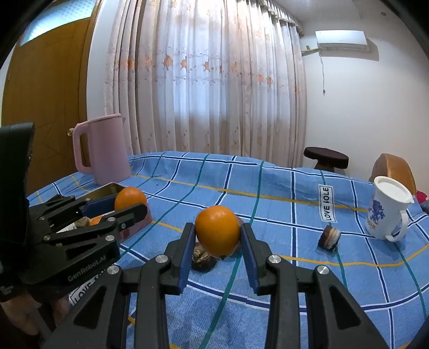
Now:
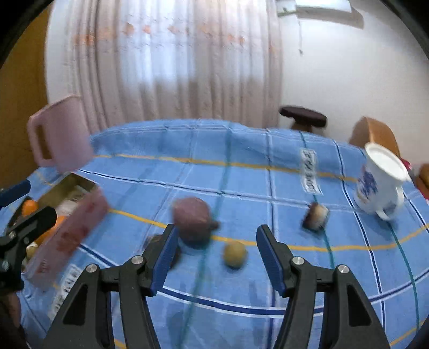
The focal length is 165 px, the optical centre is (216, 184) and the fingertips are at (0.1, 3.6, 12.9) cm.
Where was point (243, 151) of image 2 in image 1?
[271, 185]
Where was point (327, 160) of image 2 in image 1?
[342, 194]
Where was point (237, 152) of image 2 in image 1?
[266, 186]
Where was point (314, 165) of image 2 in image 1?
[331, 198]
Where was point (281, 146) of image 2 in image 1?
[303, 181]
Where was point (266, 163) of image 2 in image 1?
[290, 197]
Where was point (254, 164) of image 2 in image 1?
[280, 197]
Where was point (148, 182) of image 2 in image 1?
[188, 203]
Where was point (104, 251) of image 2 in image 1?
[146, 252]
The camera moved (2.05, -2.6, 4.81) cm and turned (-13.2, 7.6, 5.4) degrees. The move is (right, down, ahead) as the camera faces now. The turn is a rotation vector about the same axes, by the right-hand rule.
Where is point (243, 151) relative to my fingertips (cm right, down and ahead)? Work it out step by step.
Match in image 1: (271, 185)
Lens distortion: small
Corrected for the turn = (271, 185) rotated by (13.2, -7.6, -5.4) degrees = (247, 143)
Disparity in y = 143 - 151 = -8 px, too small to triangulate
Depth by eye ~ 30.7 cm
Right of the camera ~ 5.1 cm
Down from the camera ~ -6.4 cm
From the fingertips = (right, down, depth) - fingertips = (5.1, -6.4, 30.7) - (0.1, 3.6, 12.9) = (5.0, -10.0, 17.8) cm
Would closing now pinch that exact spot? no
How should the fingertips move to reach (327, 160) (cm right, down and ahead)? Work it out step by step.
Match in image 1: (342, 194)
Lens distortion: too large to triangulate
Depth by eye ~ 26.6 cm
Right of the camera ~ 21.6 cm
Down from the camera ~ -4.7 cm
From the fingertips = (right, down, depth) - fingertips = (21.6, -4.7, 26.6) - (0.1, 3.6, 12.9) = (21.5, -8.3, 13.7) cm
Would closing now pinch that exact spot? no
